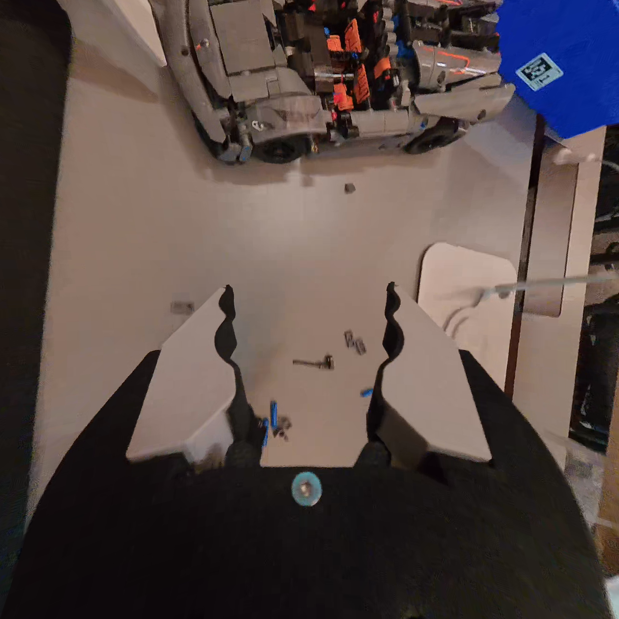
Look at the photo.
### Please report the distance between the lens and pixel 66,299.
18.2 centimetres

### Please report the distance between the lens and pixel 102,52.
18.2 centimetres

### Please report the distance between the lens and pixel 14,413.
16.5 centimetres

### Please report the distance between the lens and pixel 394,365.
8.2 centimetres

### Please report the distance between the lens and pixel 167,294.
20.5 centimetres

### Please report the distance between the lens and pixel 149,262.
19.9 centimetres

